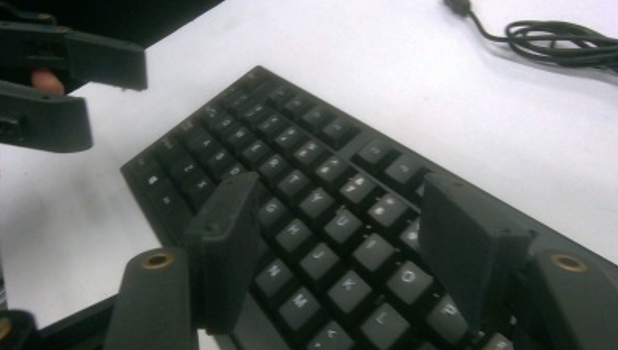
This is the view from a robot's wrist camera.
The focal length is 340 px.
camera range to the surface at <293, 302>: 14.0 centimetres
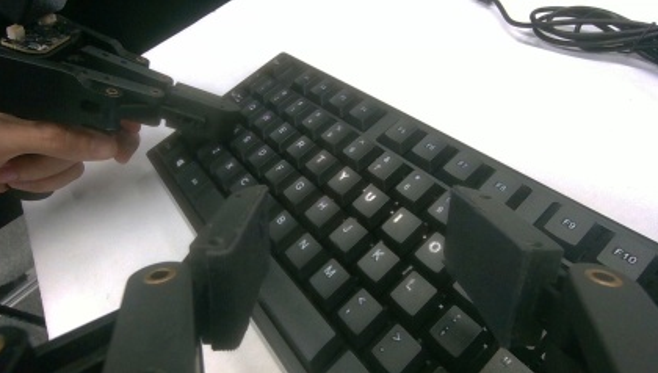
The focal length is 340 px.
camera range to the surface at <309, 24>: 31.8 centimetres
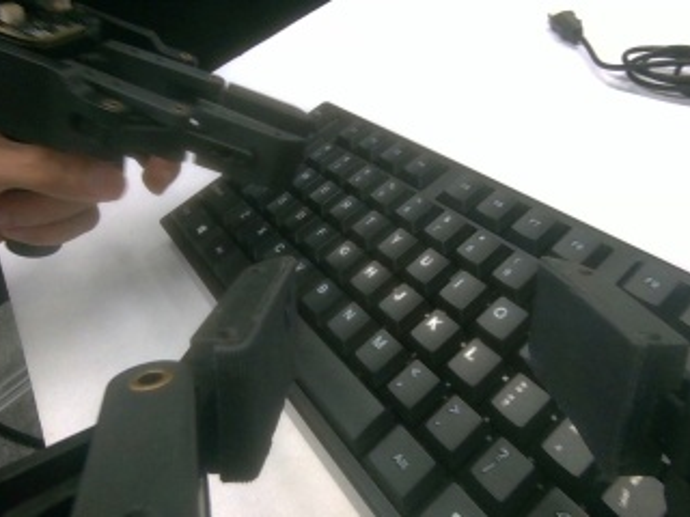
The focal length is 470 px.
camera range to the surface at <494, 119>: 26.9 centimetres
